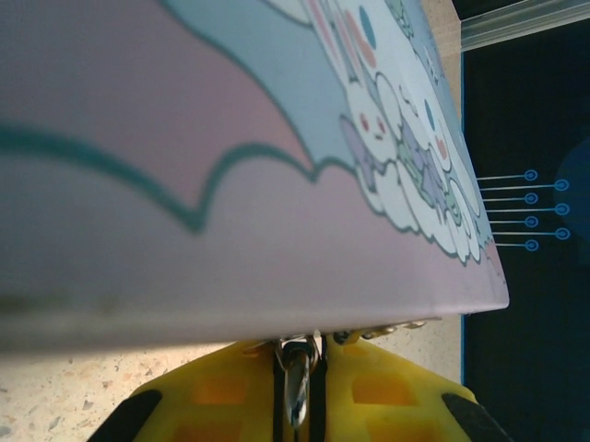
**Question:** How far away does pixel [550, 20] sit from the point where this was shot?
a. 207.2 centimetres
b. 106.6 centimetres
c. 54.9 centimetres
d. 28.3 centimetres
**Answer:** c

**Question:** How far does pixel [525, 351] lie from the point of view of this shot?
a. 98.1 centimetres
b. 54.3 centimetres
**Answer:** b

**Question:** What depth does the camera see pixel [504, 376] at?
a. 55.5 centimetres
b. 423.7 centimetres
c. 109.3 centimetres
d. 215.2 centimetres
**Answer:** a

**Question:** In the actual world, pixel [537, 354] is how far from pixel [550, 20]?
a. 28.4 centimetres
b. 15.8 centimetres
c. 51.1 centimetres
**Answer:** c

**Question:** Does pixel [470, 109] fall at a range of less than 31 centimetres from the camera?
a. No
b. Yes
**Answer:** a

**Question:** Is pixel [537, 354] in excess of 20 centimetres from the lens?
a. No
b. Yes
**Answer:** b

